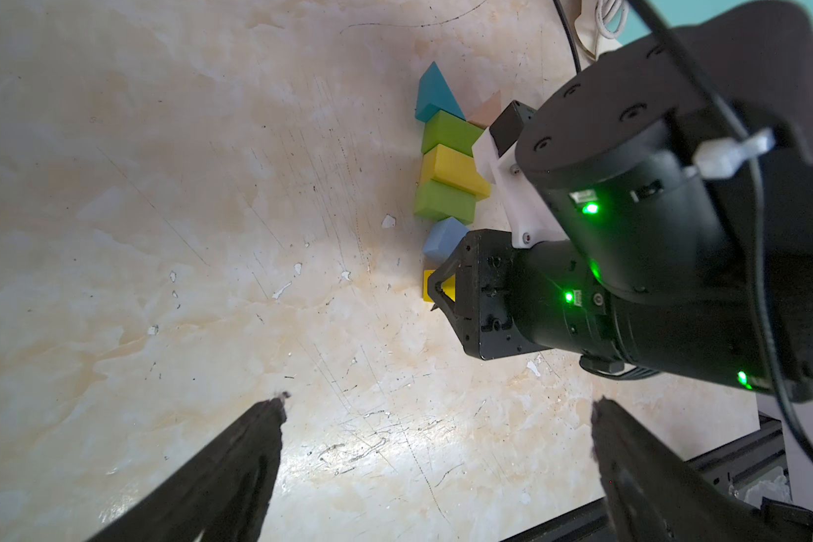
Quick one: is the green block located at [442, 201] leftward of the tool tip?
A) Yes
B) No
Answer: B
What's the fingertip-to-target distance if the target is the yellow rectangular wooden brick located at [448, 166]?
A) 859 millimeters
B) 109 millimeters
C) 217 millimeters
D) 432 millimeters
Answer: C
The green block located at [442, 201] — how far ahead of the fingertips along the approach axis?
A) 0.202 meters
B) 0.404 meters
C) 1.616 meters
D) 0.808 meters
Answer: A
